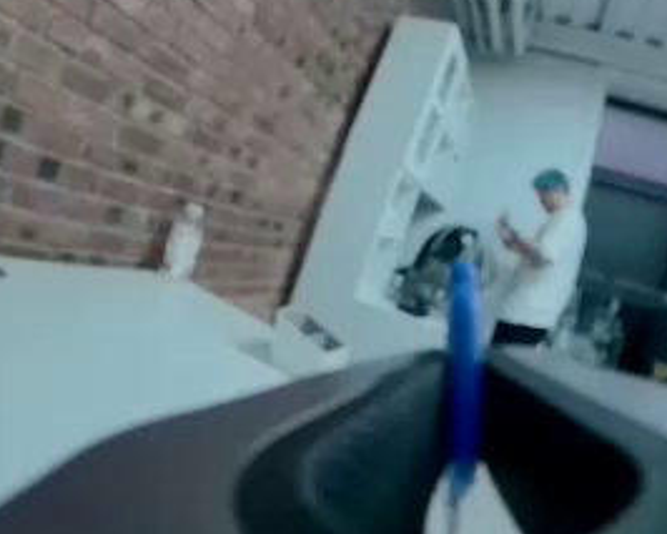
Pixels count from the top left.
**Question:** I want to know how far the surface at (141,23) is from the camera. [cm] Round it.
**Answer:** 67 centimeters.

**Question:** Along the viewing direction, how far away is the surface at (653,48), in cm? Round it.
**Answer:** 176 centimeters.

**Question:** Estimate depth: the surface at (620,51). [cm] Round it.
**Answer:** 187 centimeters.

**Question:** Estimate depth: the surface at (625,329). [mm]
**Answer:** 2315 millimeters.

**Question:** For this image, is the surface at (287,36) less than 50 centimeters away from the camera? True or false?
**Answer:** False.

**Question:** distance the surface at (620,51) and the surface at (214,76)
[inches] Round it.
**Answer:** 108 inches.

